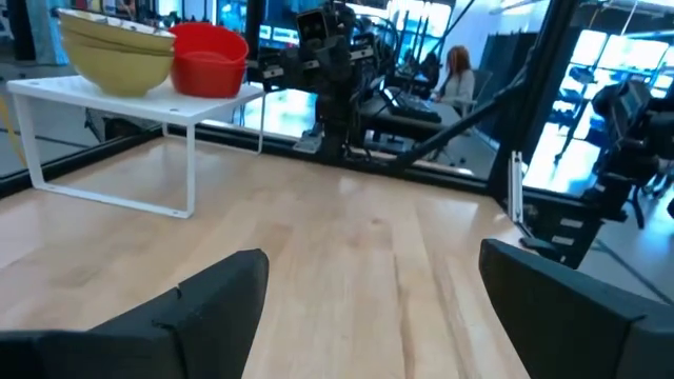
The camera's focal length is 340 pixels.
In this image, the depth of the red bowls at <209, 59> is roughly 516 millimetres.
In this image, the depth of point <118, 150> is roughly 604 millimetres.
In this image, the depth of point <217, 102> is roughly 480 millimetres.
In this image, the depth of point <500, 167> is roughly 706 millimetres.
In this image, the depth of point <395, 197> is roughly 634 millimetres.
